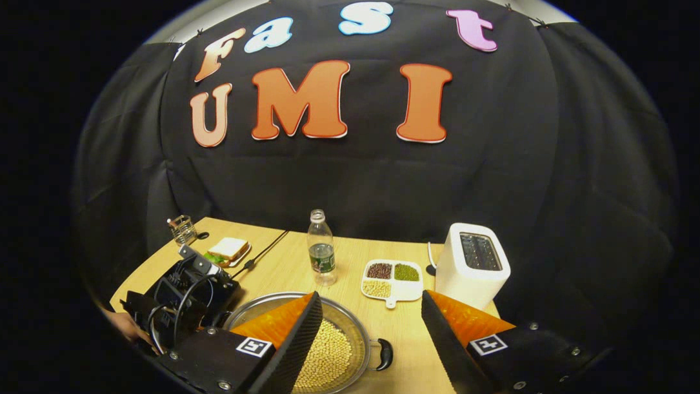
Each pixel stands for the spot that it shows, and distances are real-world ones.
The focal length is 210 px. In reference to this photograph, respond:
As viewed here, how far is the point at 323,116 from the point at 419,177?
1.367ft

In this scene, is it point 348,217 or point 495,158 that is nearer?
point 495,158

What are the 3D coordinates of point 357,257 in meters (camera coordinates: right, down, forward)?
(0.020, 0.215, 0.622)

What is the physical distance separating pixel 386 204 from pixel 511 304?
2.498 ft

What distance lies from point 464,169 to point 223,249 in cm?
89.6

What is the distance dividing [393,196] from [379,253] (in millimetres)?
243

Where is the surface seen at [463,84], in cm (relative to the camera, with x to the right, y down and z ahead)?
(37.1, -44.4, 52.9)

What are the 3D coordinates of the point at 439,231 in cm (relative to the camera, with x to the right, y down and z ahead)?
(35.5, 15.8, 76.2)

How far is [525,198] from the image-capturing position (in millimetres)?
591

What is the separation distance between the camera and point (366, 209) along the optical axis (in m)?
0.788

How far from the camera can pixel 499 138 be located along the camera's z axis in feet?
1.846

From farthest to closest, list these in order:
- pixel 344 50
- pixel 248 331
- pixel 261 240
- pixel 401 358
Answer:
pixel 261 240 > pixel 344 50 > pixel 401 358 > pixel 248 331

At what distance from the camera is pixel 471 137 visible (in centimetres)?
59.8

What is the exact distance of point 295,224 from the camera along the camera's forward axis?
0.895m

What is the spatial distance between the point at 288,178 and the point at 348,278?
1.633ft

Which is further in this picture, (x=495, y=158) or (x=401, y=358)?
(x=495, y=158)

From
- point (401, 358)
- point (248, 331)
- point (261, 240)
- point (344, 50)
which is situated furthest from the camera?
point (261, 240)

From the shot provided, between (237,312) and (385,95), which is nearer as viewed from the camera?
(237,312)

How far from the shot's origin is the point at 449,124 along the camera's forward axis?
60.0cm

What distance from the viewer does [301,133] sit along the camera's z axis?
0.709 m

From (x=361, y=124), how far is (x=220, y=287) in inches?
27.03

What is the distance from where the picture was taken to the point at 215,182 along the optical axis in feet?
2.873

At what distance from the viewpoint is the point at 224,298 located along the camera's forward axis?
14.47 inches
